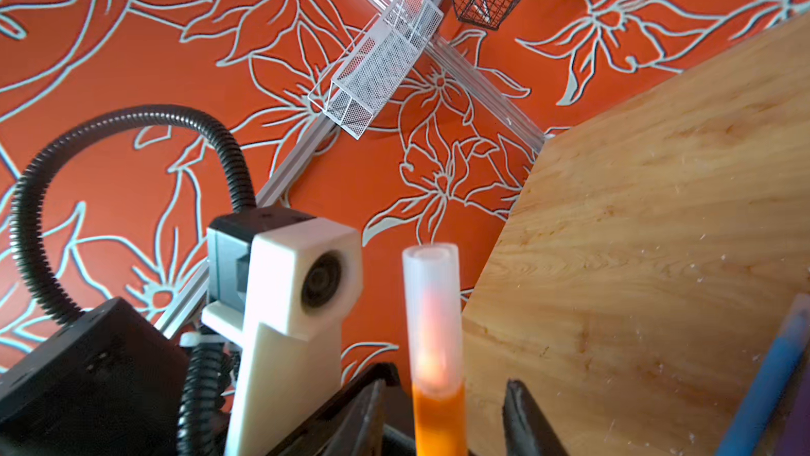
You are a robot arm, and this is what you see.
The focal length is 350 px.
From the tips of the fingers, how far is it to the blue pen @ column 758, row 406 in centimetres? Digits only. 26.4
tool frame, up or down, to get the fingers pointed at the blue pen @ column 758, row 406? down
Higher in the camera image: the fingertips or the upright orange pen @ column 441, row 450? the fingertips
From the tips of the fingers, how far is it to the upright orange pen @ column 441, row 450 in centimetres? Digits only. 1.6
